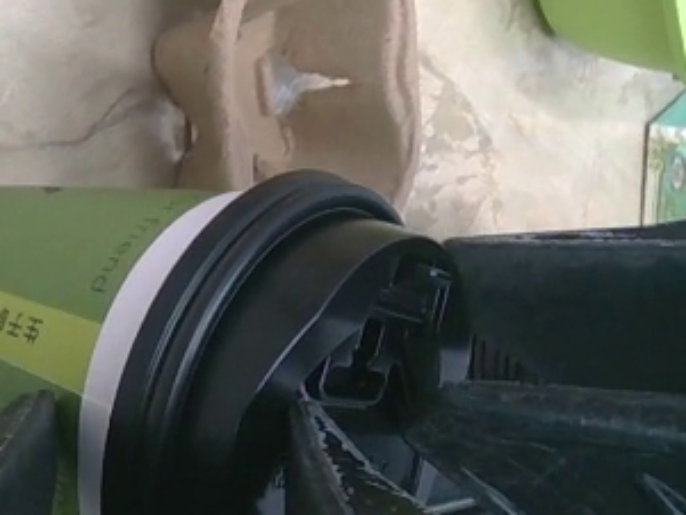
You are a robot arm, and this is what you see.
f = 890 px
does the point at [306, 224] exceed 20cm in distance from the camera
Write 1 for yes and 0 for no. 0
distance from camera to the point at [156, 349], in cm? 13.0cm
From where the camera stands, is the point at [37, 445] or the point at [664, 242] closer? the point at [37, 445]
